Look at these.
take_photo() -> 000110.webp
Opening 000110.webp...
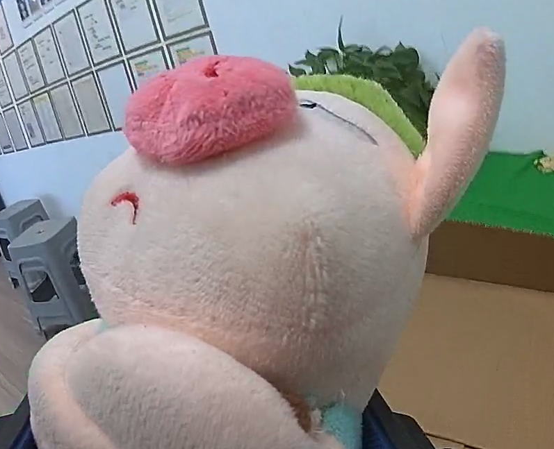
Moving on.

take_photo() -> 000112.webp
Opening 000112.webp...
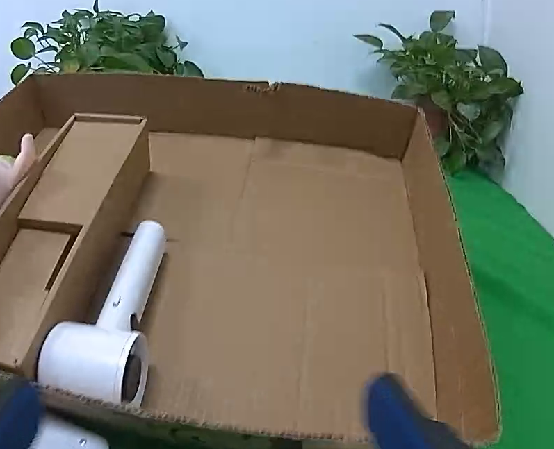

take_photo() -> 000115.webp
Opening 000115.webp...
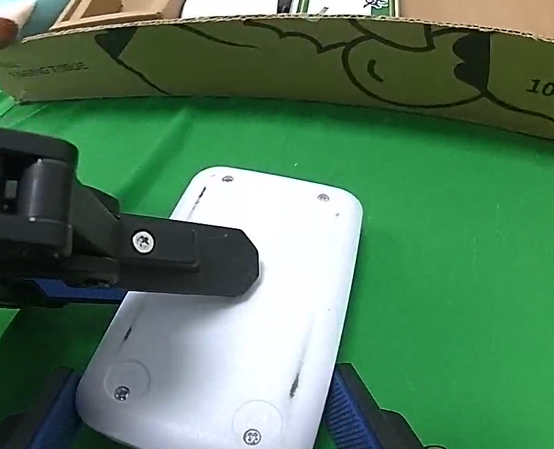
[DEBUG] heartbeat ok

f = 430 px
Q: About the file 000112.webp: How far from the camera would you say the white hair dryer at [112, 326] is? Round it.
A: ~25 cm.
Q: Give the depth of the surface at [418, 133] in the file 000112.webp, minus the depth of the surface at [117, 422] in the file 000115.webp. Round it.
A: 34 cm.
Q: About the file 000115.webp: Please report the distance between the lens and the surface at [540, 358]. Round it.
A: ~12 cm.
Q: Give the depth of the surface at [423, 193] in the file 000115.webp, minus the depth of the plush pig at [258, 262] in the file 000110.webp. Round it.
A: 9 cm.
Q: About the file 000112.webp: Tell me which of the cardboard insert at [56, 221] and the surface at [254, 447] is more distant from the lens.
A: The cardboard insert at [56, 221].
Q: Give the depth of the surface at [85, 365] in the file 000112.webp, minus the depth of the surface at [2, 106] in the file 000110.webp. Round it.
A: -217 cm.
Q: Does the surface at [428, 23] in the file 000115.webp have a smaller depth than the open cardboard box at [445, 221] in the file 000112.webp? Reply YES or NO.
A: YES.
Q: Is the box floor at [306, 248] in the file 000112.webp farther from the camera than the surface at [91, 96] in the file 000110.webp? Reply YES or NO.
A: NO.
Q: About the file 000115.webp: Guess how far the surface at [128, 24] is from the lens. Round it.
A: ~17 cm.
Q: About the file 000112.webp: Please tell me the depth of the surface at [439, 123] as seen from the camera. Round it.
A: ~99 cm.
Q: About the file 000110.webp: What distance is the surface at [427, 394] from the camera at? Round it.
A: ~41 cm.
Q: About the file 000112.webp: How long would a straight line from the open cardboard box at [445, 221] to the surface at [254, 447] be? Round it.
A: ~23 cm.
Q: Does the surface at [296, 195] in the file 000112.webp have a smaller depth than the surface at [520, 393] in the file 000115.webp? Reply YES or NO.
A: NO.
